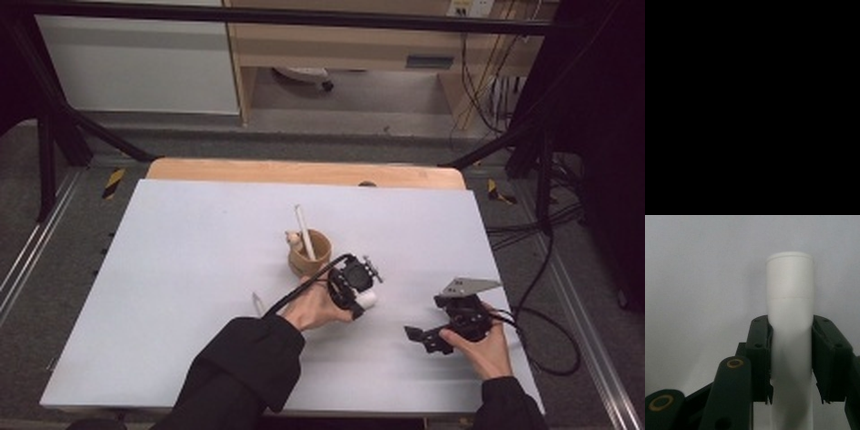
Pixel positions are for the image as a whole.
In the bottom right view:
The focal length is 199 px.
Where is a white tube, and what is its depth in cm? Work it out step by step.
Pixel: (790, 331)
Opposite edges: (772, 340), (811, 340)
Size in the image = 811 - 772 = 39 px
Real size ≈ 1.6 cm
Distance from the camera = focal length · real size / size in the image = 199 · 1.6 / 39 = 8.2 cm
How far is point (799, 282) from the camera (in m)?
0.080
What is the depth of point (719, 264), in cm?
11.8
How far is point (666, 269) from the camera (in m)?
0.118
